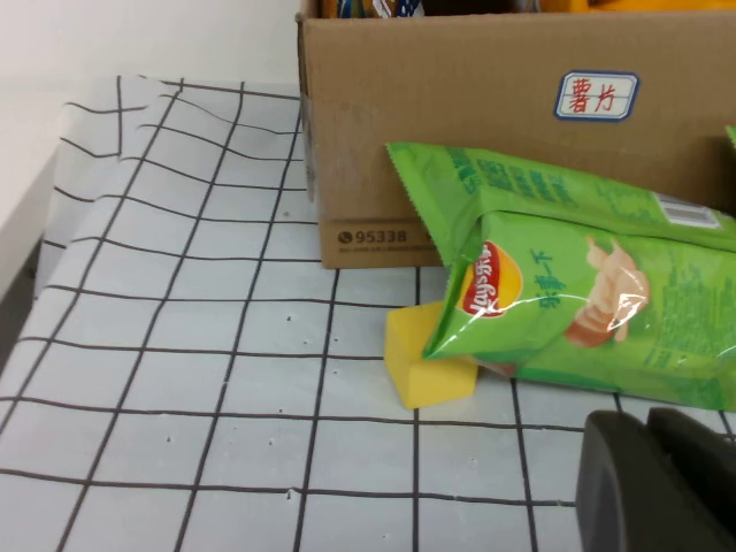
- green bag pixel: x=575, y=288
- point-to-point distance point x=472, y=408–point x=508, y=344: 2.7 inches
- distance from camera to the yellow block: 13.1 inches
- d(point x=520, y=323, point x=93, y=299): 10.0 inches
